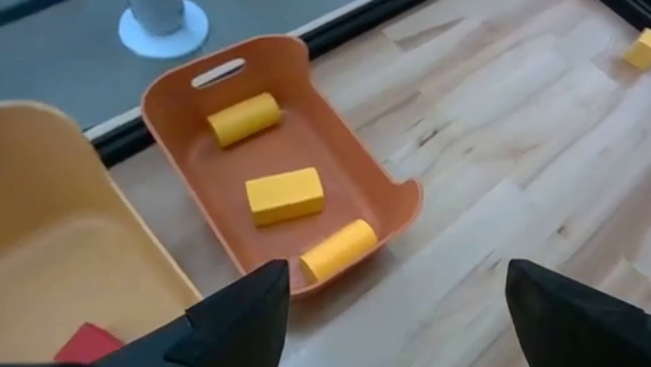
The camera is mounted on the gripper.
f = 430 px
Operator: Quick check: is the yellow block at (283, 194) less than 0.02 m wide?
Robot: no
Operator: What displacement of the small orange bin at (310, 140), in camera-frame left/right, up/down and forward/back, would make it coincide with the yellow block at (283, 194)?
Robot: 0.016 m left; 0.053 m down; 0.055 m back
